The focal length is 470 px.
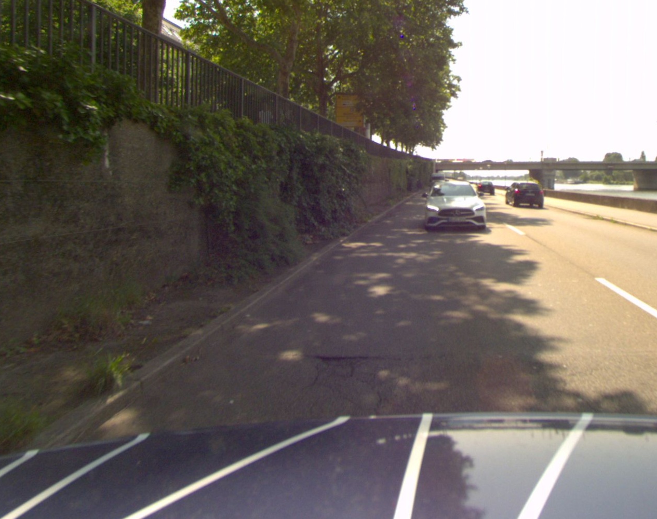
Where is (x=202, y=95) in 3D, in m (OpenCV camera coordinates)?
(-1.92, -2.65, 7.82)

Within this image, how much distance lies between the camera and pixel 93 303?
15.9 ft

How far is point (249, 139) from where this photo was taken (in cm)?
849

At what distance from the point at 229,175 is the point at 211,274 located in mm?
1542

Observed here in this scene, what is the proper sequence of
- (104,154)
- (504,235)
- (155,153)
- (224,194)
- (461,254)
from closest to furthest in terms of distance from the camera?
1. (104,154)
2. (155,153)
3. (224,194)
4. (461,254)
5. (504,235)

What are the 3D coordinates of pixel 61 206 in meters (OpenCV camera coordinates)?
(-2.41, -0.54, 5.06)

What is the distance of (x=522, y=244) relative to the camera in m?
11.2

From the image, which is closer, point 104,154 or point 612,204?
point 104,154

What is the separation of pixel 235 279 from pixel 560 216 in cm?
2016

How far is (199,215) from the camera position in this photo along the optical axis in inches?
290

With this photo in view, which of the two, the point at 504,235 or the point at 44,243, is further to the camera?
the point at 504,235

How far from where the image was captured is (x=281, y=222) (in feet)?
29.0

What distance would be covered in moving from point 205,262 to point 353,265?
2765mm

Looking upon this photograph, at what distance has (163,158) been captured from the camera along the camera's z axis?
660 cm

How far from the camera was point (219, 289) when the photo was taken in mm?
7146

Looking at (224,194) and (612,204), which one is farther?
(612,204)

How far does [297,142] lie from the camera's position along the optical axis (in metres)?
11.4

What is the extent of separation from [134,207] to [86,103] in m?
1.91

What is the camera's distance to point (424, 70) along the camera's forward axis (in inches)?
1049

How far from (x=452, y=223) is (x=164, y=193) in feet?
31.3

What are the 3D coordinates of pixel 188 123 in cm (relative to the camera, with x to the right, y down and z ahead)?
(-187, -193, 695)

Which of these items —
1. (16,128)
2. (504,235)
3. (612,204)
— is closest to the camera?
(16,128)

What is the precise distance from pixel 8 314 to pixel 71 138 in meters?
1.51
